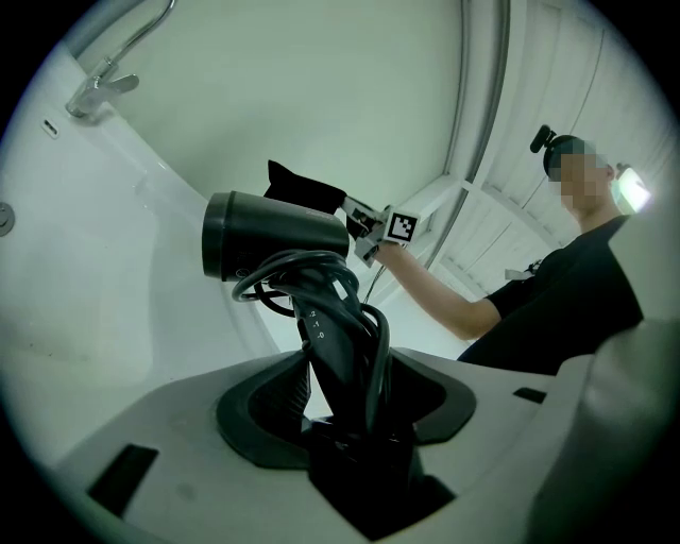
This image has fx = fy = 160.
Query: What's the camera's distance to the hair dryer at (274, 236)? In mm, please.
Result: 104 mm.
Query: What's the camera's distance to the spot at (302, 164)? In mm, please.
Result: 581 mm.
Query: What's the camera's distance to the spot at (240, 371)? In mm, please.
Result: 65 mm.
